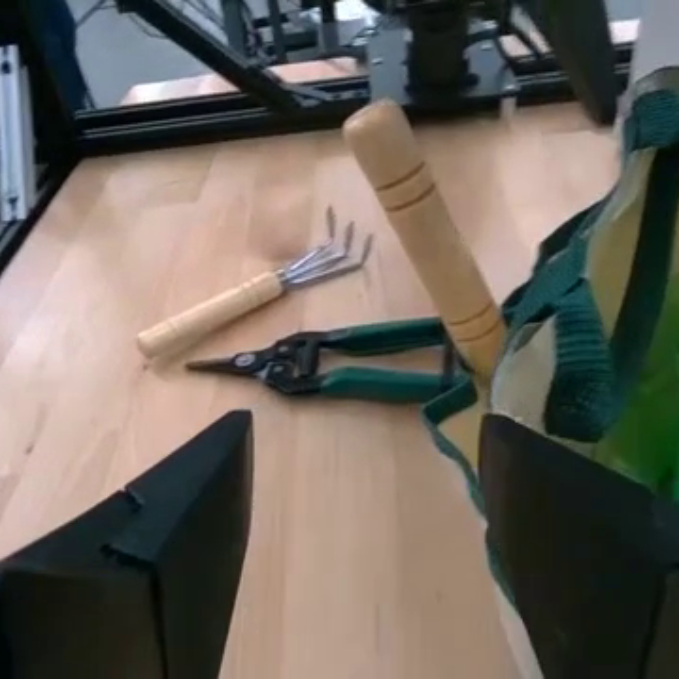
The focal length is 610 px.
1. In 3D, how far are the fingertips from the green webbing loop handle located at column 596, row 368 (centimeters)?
4.4 cm
